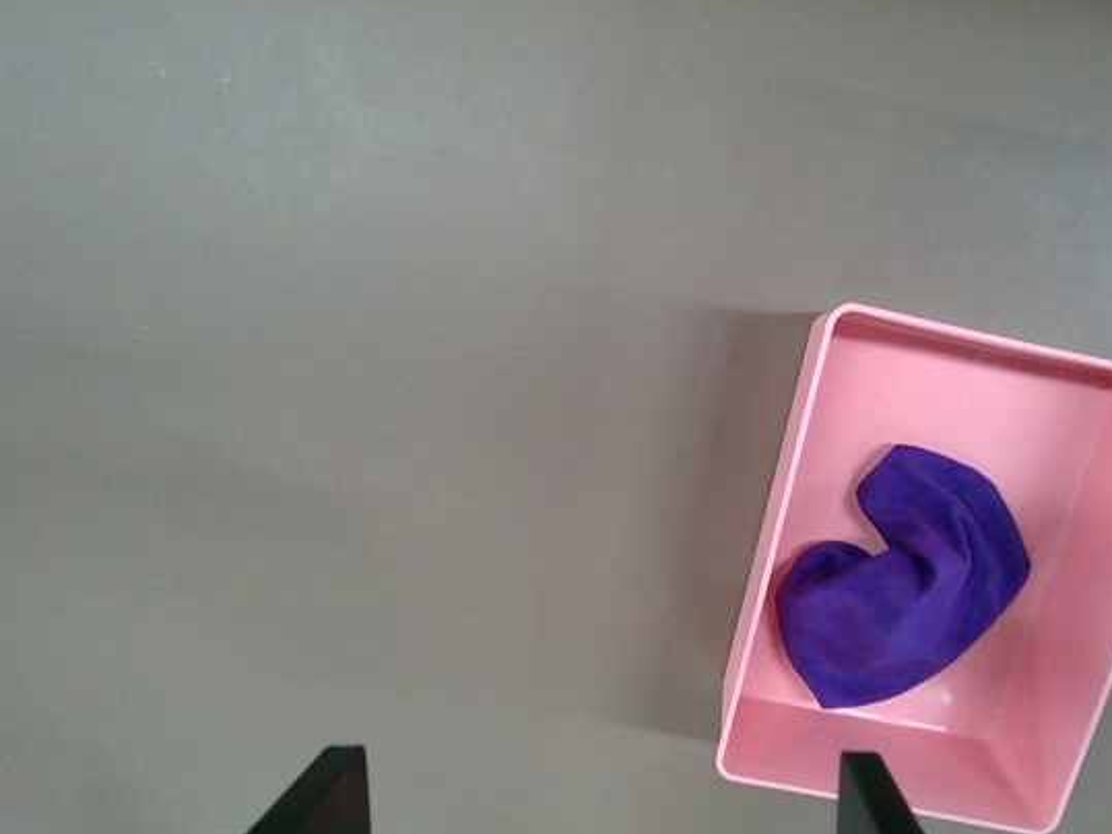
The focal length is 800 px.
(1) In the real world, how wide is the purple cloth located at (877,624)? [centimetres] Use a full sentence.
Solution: A gripper closing on the purple cloth located at (877,624) needs an opening of about 12 centimetres.
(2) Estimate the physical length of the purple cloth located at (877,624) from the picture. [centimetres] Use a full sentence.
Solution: The object referred to as the purple cloth located at (877,624) is roughly 20 centimetres long.
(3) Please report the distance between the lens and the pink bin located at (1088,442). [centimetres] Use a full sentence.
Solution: The distance from the camera to the pink bin located at (1088,442) is 58 centimetres.
